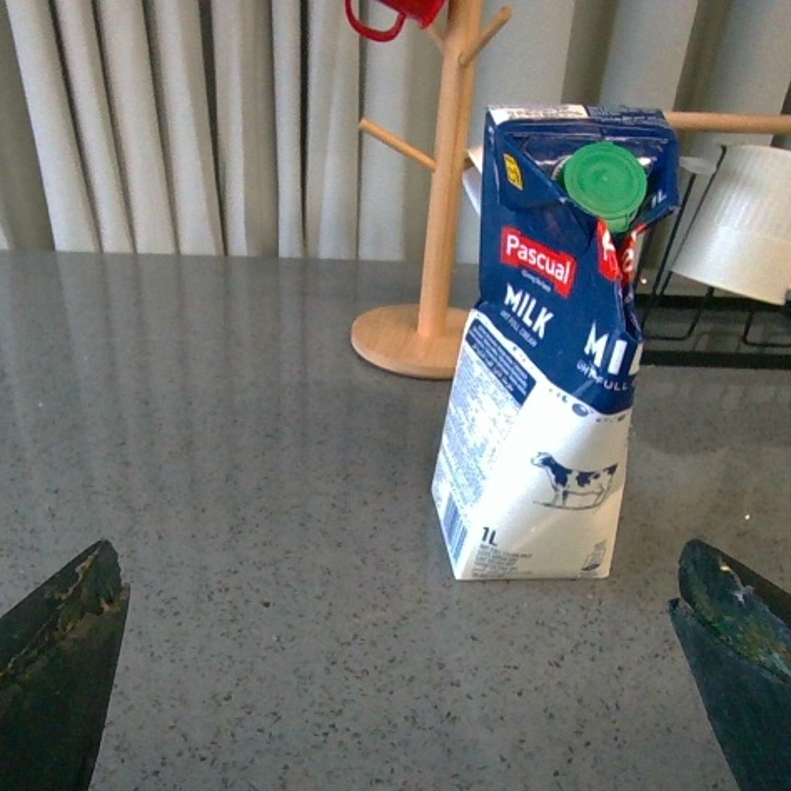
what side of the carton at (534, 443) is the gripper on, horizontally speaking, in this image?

left

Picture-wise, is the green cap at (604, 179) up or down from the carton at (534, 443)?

up

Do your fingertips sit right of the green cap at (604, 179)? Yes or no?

no

